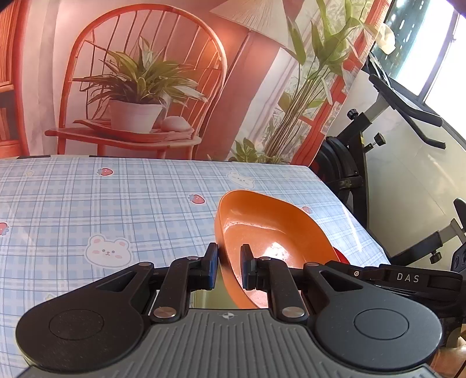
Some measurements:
Between the exercise bike seen at <364, 151> and the backdrop seen at <139, 81>, which is at greater depth?
A) the backdrop B) the exercise bike
-> B
Between the spot at <319, 159> and the table seen at <116, 209>, which is at greater depth?
A) the spot at <319, 159> B) the table seen at <116, 209>
-> A
Between the spot at <157, 218> and the spot at <329, 199>, which is at greater depth?
A) the spot at <157, 218> B) the spot at <329, 199>
-> B
Between the spot at <83, 110> and the spot at <59, 228>, which is at greater depth?
A) the spot at <83, 110> B) the spot at <59, 228>
-> A
Between the spot at <230, 11> and the spot at <95, 188>, which is at greater depth?
A) the spot at <95, 188> B) the spot at <230, 11>
-> B
Compute the norm of the vector from the exercise bike seen at <364, 151> to the table seen at <116, 209>.
A) 60.3 cm B) 123.0 cm C) 175.7 cm D) 86.1 cm
-> D
